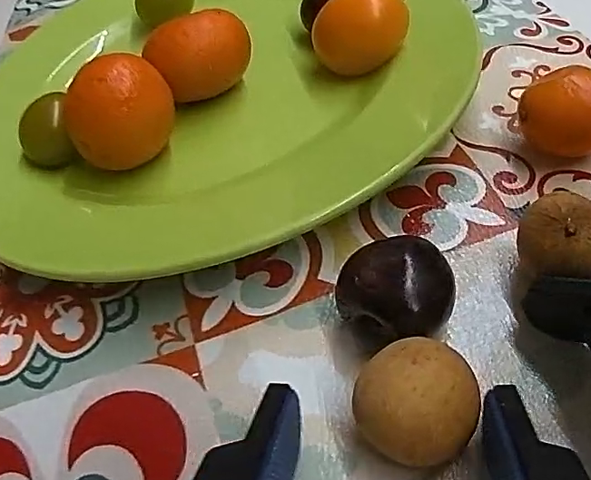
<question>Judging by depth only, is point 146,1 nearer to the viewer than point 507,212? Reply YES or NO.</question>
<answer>NO</answer>
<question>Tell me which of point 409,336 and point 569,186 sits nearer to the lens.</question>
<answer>In this photo, of point 409,336 and point 569,186, the one closer to the camera is point 409,336.</answer>
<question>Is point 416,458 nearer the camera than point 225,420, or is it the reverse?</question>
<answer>Point 416,458 and point 225,420 differ in depth, and the closer of them is point 416,458.</answer>
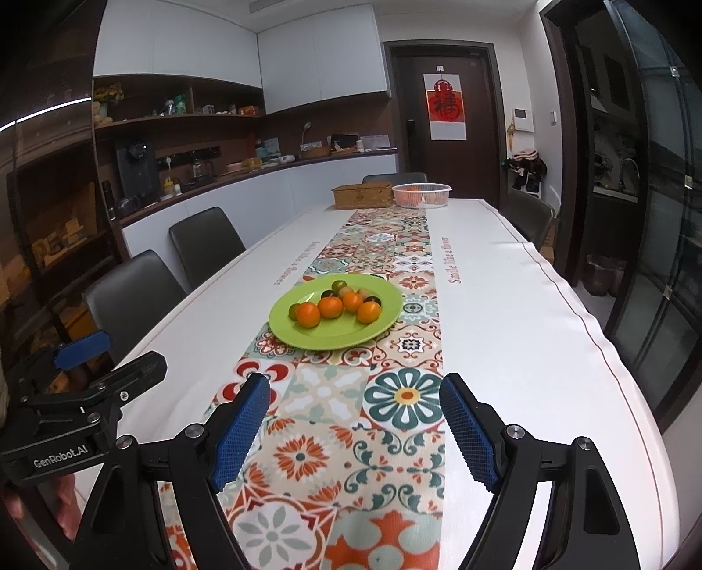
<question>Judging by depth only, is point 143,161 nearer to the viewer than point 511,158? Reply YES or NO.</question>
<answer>YES</answer>
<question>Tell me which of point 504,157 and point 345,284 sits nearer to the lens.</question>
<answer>In this photo, of point 504,157 and point 345,284, the one closer to the camera is point 345,284.</answer>
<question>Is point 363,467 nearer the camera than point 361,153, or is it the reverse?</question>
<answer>Point 363,467 and point 361,153 differ in depth, and the closer of them is point 363,467.</answer>
